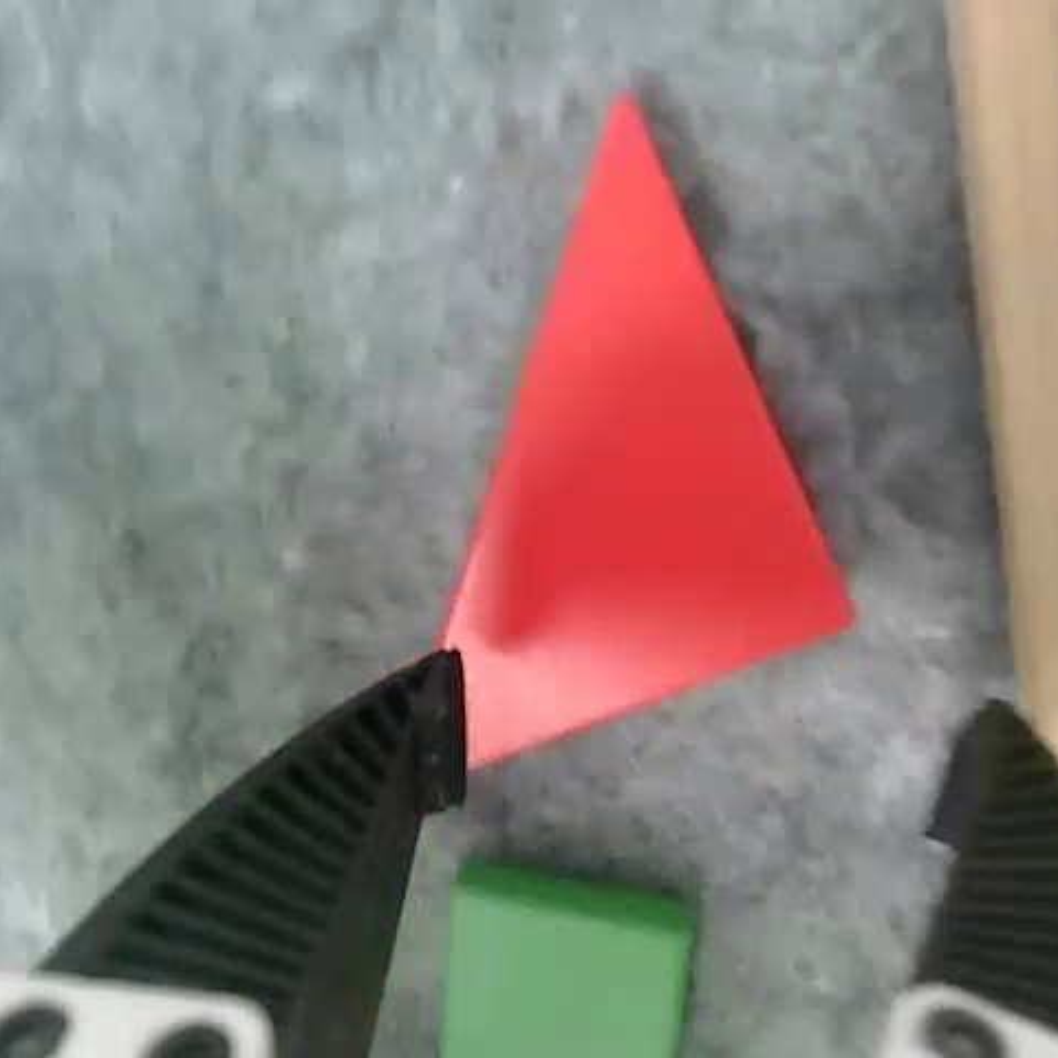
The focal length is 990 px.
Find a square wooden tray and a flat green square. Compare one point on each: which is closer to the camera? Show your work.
Square wooden tray: at (1030, 395), depth ≈ 11.4 cm
Flat green square: at (567, 962), depth ≈ 14.4 cm
Depths: 11.4 < 14.4
Closer to the camera: square wooden tray
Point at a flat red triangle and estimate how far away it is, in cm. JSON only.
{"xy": [642, 483], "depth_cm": 12.8}
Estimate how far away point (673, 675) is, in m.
0.133
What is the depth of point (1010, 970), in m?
0.081
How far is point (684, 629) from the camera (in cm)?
13.1
